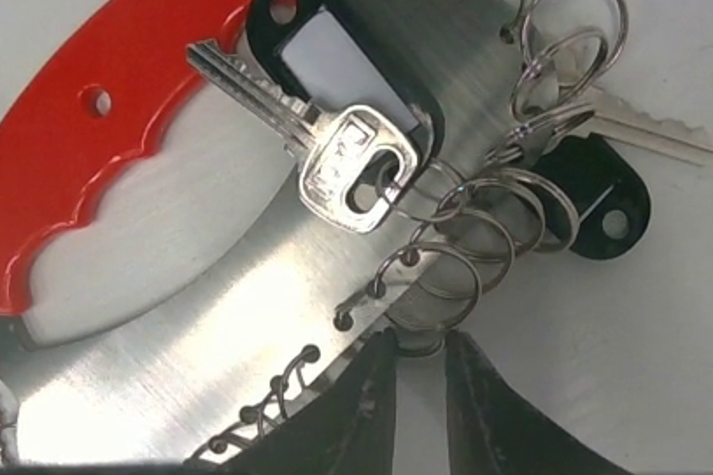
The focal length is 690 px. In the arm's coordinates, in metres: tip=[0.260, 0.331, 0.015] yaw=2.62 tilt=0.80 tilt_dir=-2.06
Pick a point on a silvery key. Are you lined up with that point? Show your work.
Silvery key: pixel (310, 130)
Spot straight below the gripper: (419, 349)
Error right in the picture: about -0.022 m
Error up in the picture: about 0.046 m
Picture right, in the arm's axes = (cos(yaw), sin(yaw)) = (cos(2.62), sin(2.62)) = (-0.867, 0.498)
Picture up, in the arm's axes = (-sin(yaw), cos(yaw)) = (-0.498, -0.867)
Move = error right * picture right + error up * picture up = -0.022 * (-0.867, 0.498) + 0.046 * (-0.498, -0.867) = (-0.004, -0.051) m
New position = tip + move = (0.260, 0.331) + (-0.004, -0.051) = (0.256, 0.280) m
Distance to move = sqrt((-0.004)^2 + (-0.051)^2) = 0.051 m
Lined up (within 0.02 m)? 0.051 >= 0.02, so no
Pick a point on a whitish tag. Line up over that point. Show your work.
Whitish tag: pixel (337, 69)
Spot straight below the gripper: (419, 349)
Error right in the picture: about -0.016 m
Error up in the picture: about 0.059 m
Picture right, in the arm's axes = (cos(yaw), sin(yaw)) = (cos(2.62), sin(2.62)) = (-0.867, 0.498)
Picture up, in the arm's axes = (-sin(yaw), cos(yaw)) = (-0.498, -0.867)
Move = error right * picture right + error up * picture up = -0.016 * (-0.867, 0.498) + 0.059 * (-0.498, -0.867) = (-0.016, -0.059) m
New position = tip + move = (0.260, 0.331) + (-0.016, -0.059) = (0.244, 0.272) m
Distance to move = sqrt((-0.016)^2 + (-0.059)^2) = 0.061 m
Already lined up (within 0.02 m)? 0.061 >= 0.02, so no
